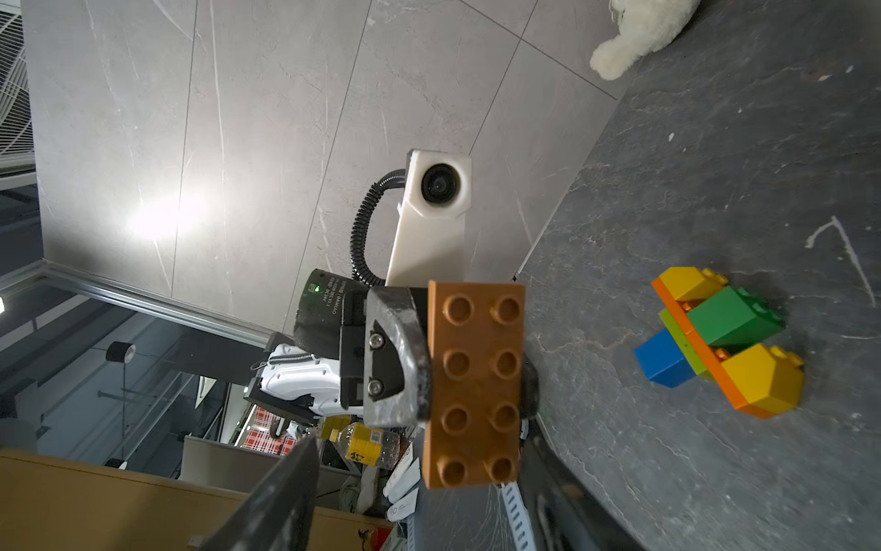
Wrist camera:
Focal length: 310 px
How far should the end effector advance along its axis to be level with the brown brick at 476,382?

The brown brick at 476,382: 1.3cm.

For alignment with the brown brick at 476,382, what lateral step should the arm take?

1.6cm right, roughly.

